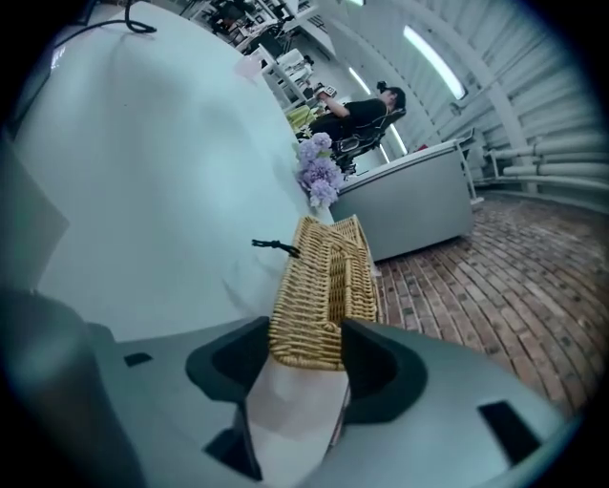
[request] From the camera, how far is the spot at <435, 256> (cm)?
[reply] ~70.2 cm
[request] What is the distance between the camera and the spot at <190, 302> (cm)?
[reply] ~8.7 cm
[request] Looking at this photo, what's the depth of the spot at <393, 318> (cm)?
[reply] ~49.6 cm
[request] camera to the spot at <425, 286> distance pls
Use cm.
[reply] ~55.2 cm
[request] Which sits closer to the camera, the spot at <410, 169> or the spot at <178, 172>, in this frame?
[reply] the spot at <178, 172>
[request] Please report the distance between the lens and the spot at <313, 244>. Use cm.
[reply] ~16.7 cm
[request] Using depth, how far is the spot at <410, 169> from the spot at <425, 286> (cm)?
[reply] ~62.8 cm
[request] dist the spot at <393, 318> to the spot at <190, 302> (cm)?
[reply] ~66.2 cm
